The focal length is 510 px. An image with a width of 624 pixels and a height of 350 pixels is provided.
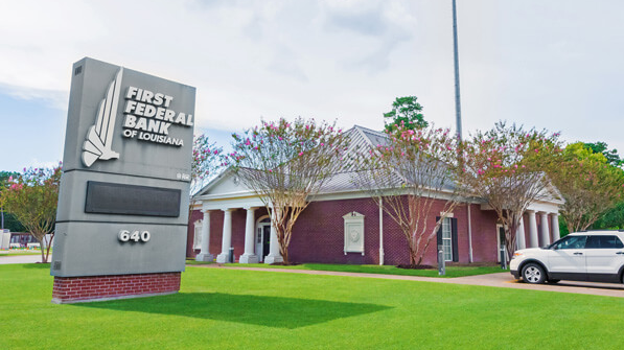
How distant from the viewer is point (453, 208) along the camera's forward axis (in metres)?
24.1

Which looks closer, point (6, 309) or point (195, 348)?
point (195, 348)

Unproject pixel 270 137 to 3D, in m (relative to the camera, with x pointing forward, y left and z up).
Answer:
(24.35, 1.96, 1.80)

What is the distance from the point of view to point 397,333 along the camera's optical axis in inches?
286

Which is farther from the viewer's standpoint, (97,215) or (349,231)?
(349,231)

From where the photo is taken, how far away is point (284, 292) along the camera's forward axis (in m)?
12.7

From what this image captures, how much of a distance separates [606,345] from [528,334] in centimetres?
100

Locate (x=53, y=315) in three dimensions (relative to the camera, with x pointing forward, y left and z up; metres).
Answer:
(9.16, 4.47, -2.43)

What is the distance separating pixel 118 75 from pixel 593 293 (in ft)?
42.0

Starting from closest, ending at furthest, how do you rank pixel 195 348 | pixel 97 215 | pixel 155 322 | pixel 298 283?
1. pixel 195 348
2. pixel 155 322
3. pixel 97 215
4. pixel 298 283

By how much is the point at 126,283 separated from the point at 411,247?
41.4 ft

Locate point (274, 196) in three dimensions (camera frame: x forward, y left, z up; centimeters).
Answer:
(2475, 178, -106)

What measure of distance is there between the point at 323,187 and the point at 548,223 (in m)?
17.3

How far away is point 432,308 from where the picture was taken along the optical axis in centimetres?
976

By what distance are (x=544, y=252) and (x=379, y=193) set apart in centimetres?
875

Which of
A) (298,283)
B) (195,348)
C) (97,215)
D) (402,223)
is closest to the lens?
(195,348)

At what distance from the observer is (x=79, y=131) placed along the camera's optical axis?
11.2m

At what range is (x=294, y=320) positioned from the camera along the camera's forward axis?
844 cm

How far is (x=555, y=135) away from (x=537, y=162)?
2.23m

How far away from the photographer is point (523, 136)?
871 inches

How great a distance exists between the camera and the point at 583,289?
13.7 metres

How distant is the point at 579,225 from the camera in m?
32.6

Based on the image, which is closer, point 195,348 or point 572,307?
point 195,348
